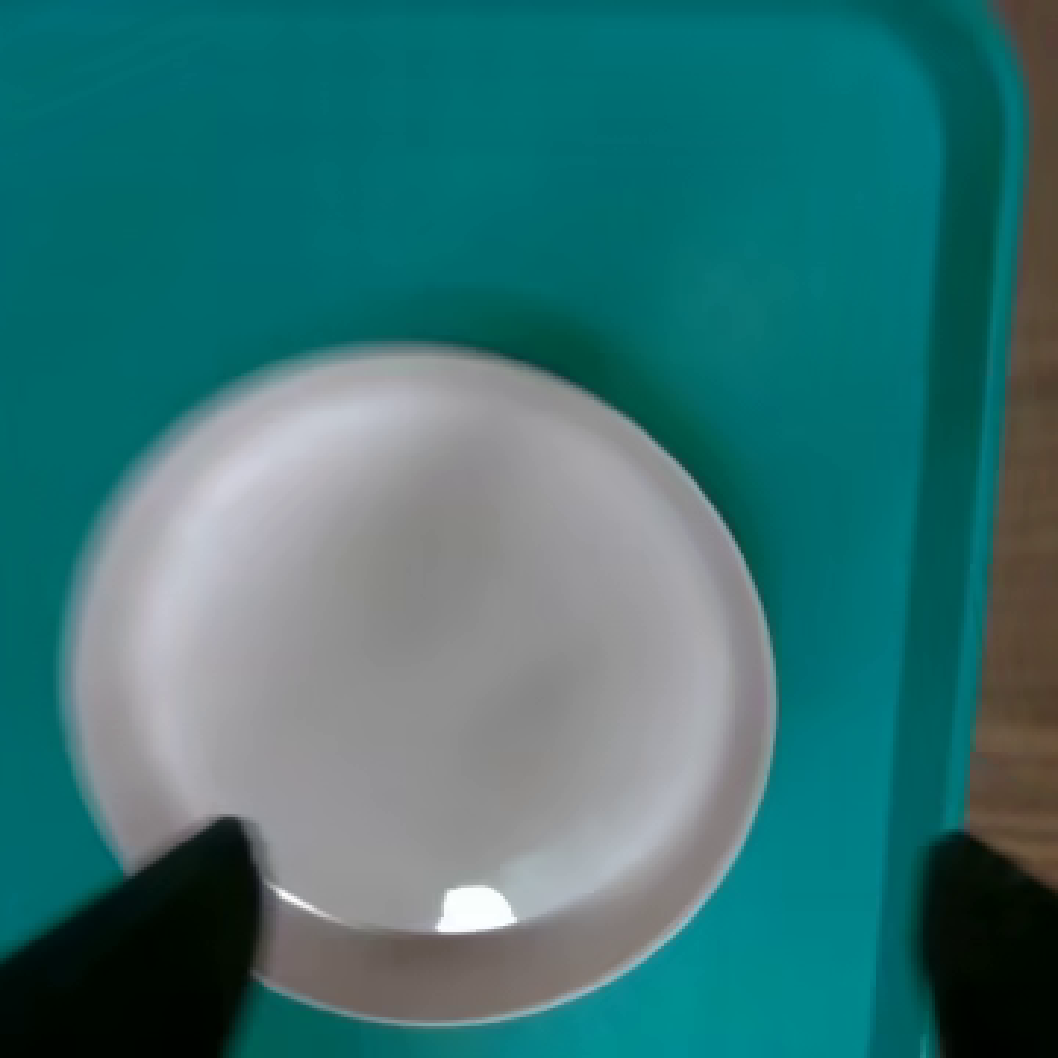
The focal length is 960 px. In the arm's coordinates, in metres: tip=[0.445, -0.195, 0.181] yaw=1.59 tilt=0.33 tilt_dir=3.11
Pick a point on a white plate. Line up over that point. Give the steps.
White plate: at (421, 645)
Where the gripper would land: (588, 575)
Offset right in the picture ~ -0.047 m
Offset up in the picture ~ -0.019 m
Picture right, in the arm's axes = (cos(yaw), sin(yaw)) = (cos(1.59), sin(1.59)) = (-0.019, 1.000)
Picture up, in the arm's axes = (-sin(yaw), cos(yaw)) = (-1.000, -0.019)
Move = offset right * picture right + offset up * picture up = -0.047 * (-0.019, 1.000) + (-0.019) * (-1.000, -0.019) = (0.020, -0.047) m
Target = tip + move = (0.445, -0.195) + (0.020, -0.047) = (0.465, -0.242) m
Length of the move = sqrt(0.020**2 + (-0.047)**2) = 0.051 m
Lined up to begin with (within 0.02 m)? 0.051 >= 0.02, so no
